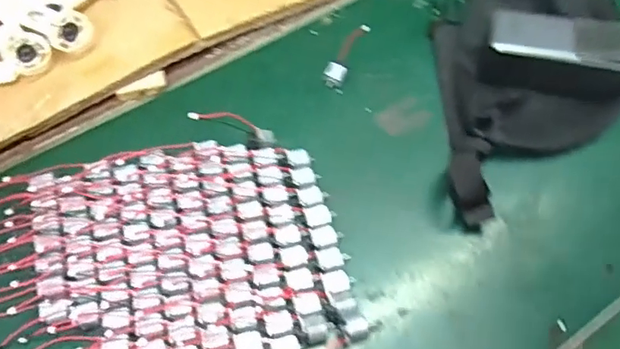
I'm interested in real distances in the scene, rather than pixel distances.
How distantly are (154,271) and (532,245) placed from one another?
1.037 feet

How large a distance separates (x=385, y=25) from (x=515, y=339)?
1.116 feet

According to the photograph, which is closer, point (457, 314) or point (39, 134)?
point (457, 314)

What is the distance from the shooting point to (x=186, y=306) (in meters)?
0.39

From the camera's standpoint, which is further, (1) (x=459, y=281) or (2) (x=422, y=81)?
(2) (x=422, y=81)

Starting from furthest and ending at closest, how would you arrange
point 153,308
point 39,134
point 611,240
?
point 39,134 > point 611,240 > point 153,308

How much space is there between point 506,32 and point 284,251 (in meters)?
0.29

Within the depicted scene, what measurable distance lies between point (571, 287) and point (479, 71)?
0.22 m

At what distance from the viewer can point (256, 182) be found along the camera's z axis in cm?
44.6

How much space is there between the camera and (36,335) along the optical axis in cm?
38.8

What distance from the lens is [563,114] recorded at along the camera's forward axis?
48.9cm

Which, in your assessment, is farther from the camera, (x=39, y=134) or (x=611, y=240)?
(x=39, y=134)

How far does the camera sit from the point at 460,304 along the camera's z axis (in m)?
0.41

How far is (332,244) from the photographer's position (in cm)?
41.7

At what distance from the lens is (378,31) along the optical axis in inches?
21.66

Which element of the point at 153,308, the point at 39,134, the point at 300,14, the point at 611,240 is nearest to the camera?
the point at 153,308

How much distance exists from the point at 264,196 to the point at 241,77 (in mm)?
150

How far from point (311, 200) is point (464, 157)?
131mm

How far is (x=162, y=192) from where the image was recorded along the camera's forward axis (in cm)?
43.9

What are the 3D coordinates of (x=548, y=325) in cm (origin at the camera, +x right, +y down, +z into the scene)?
(18.5, 11.6, 39.4)

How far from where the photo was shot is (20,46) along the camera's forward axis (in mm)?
497

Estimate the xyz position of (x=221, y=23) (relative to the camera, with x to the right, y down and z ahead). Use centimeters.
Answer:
(-9.1, -15.5, 52.0)

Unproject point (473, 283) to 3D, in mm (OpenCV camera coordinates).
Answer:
(133, 88, 414)
